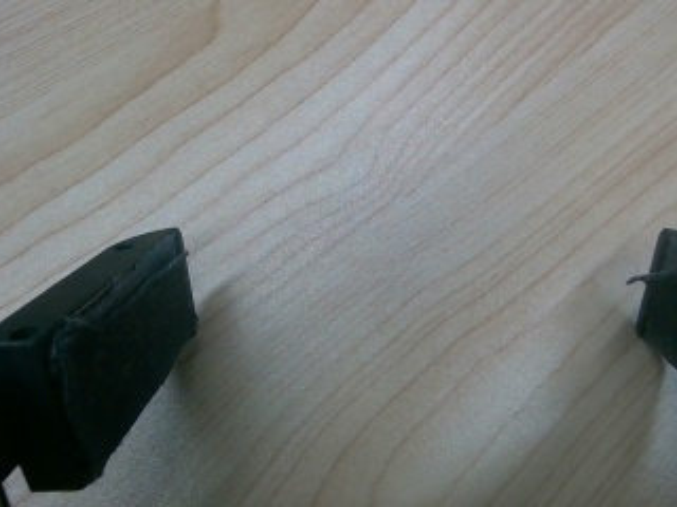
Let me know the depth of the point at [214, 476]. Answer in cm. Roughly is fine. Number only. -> 9
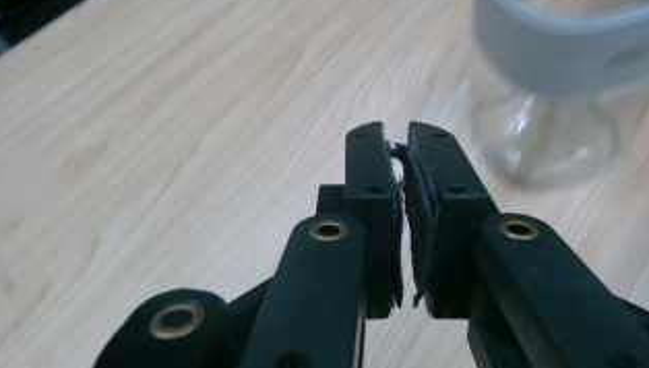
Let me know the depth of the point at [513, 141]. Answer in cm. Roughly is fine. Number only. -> 24
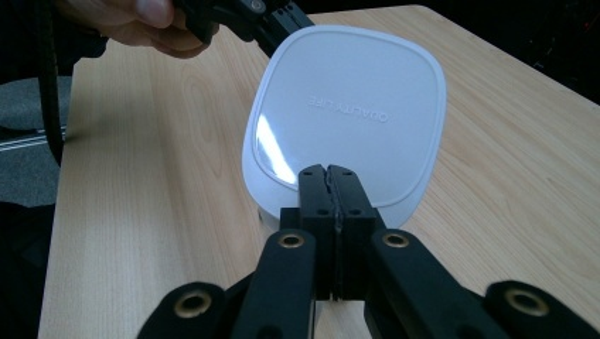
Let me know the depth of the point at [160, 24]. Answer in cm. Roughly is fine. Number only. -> 18
